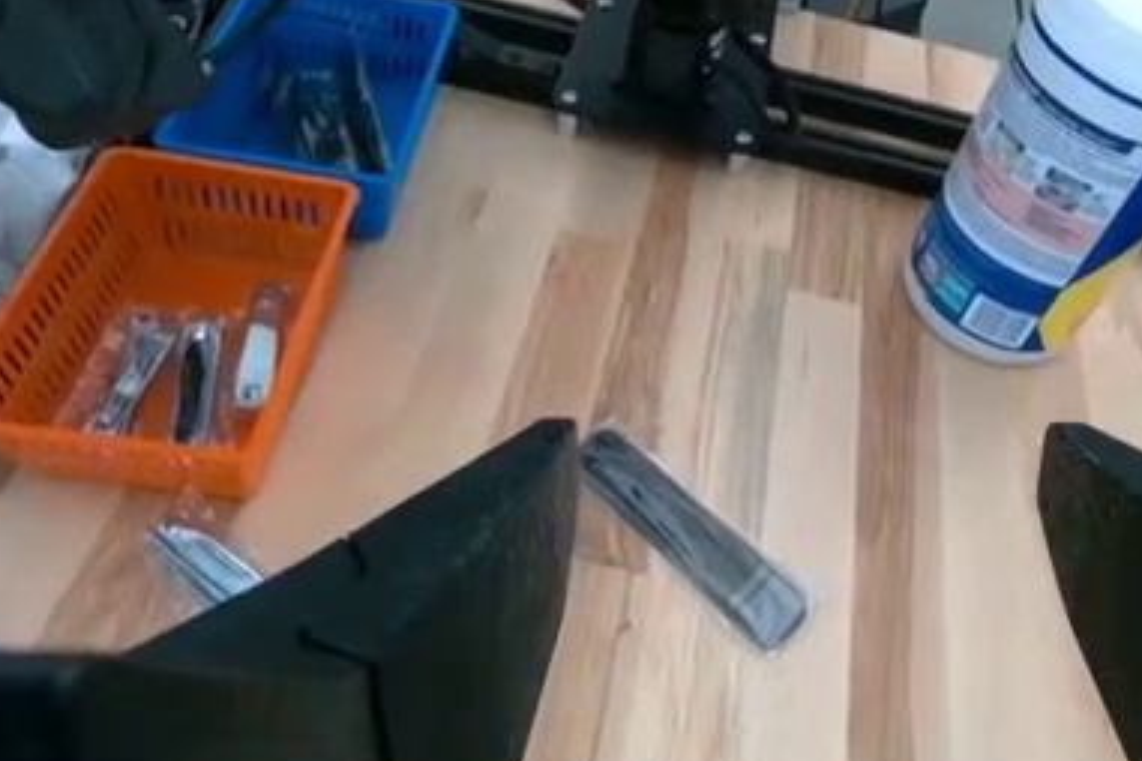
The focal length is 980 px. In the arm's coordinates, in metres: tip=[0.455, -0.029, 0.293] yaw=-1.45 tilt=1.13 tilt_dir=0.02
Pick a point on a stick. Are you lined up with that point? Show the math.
Stick: at (696, 537)
Where the gripper would land if lowered straight down: below the image
Offset right in the image ≈ 0.040 m
Offset up in the image ≈ 0.157 m
Image right, in the arm's axes = (cos(yaw), sin(yaw)) = (cos(-1.45), sin(-1.45)) = (0.121, -0.993)
Image up, in the arm's axes = (-sin(yaw), cos(yaw)) = (0.993, 0.121)
Move = offset right · image right + offset up · image up = 0.040 · (0.121, -0.993) + 0.157 · (0.993, 0.121) = (0.161, -0.021) m
Target = tip + move = (0.455, -0.029) + (0.161, -0.021) = (0.616, -0.050) m
Length of the move = √(0.161² + (-0.021)²) = 0.162 m
Lined up (within 0.02 m)? 0.162 ≥ 0.02, so no
